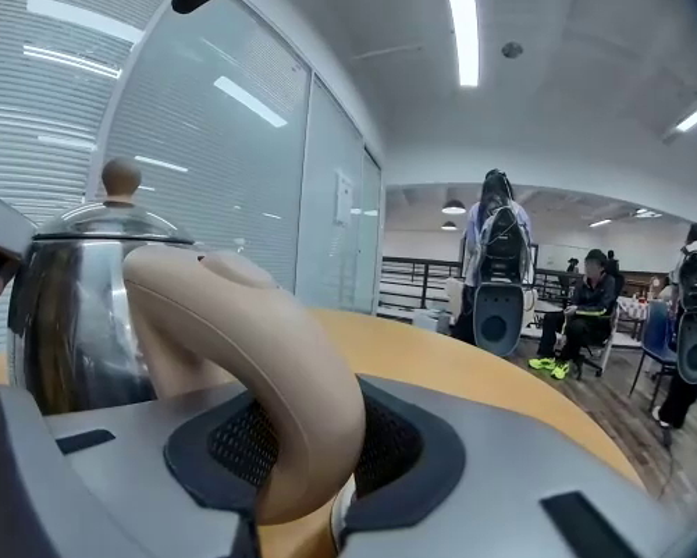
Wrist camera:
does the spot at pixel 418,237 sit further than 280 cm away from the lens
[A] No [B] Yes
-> B
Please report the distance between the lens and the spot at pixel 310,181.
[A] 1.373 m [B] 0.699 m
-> A
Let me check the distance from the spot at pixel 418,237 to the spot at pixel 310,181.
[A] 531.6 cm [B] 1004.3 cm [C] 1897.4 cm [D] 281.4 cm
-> A
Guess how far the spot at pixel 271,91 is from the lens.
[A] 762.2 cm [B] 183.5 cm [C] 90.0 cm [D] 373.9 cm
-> C
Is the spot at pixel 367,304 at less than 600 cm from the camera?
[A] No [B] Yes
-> B
